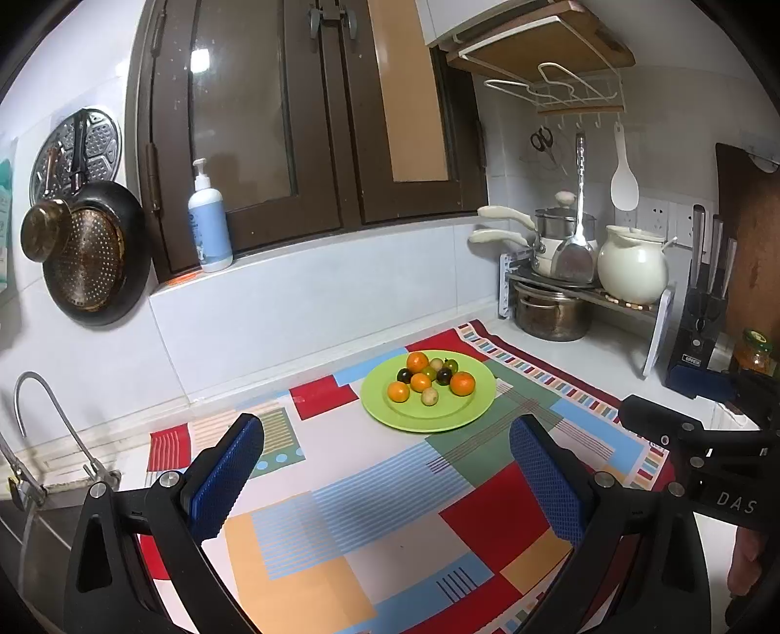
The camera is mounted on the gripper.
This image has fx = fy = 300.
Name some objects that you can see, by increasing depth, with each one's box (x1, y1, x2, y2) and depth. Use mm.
patterned tablecloth: [148, 321, 666, 634], 282 mm
green plate: [360, 350, 496, 433], 428 mm
orange tomato: [449, 372, 475, 396], 451 mm
orange tomato: [387, 381, 410, 403], 459 mm
orange tomato: [410, 373, 431, 393], 474 mm
metal spatula: [551, 133, 595, 284], 499 mm
orange tomato: [406, 352, 429, 373], 518 mm
stainless steel pot: [514, 281, 592, 341], 565 mm

